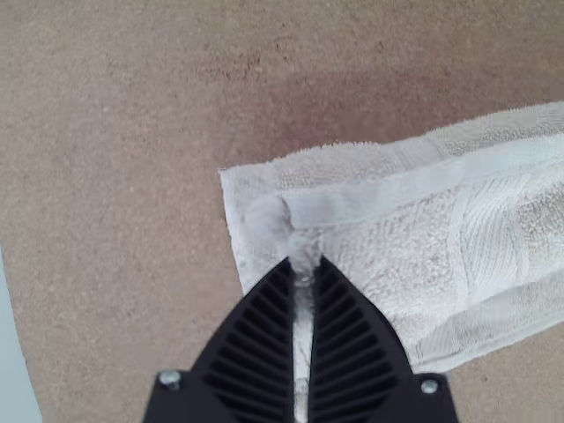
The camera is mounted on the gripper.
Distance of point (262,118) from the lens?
8.0 inches
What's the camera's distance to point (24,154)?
7.5 inches
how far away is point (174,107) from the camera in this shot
7.8 inches
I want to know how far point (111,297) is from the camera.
7.8 inches
